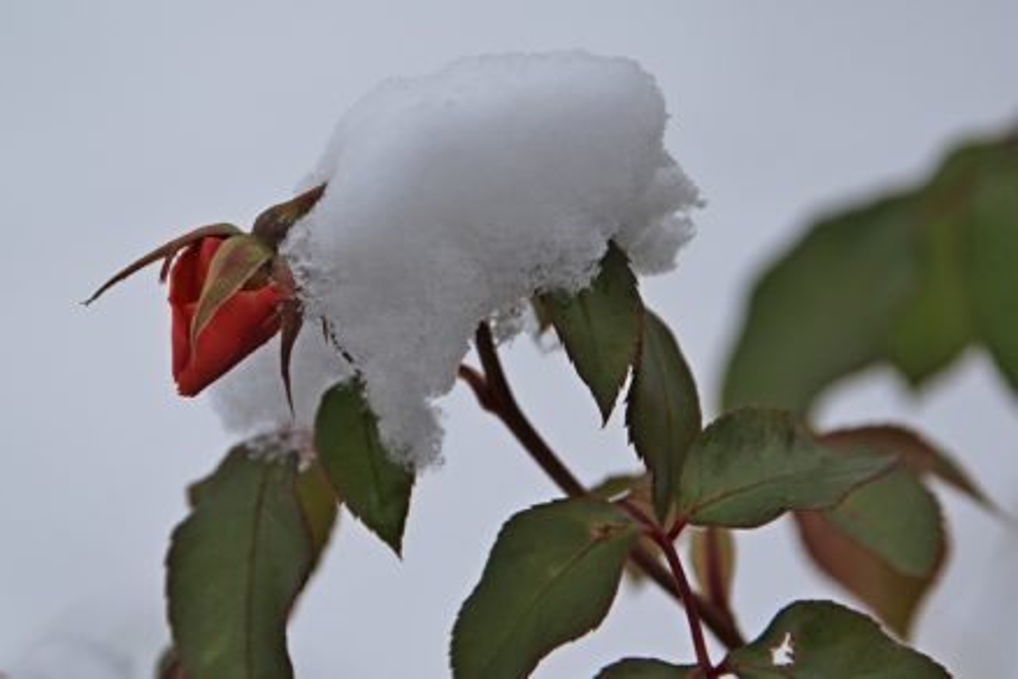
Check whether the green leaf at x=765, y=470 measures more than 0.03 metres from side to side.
no

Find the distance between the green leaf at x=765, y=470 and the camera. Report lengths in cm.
around 47.8 centimetres

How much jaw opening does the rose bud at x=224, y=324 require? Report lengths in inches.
around 0.7 inches

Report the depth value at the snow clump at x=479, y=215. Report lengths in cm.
around 45.6 centimetres

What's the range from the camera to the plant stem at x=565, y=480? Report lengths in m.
around 0.511 metres

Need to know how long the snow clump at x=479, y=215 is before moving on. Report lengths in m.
around 0.079 metres

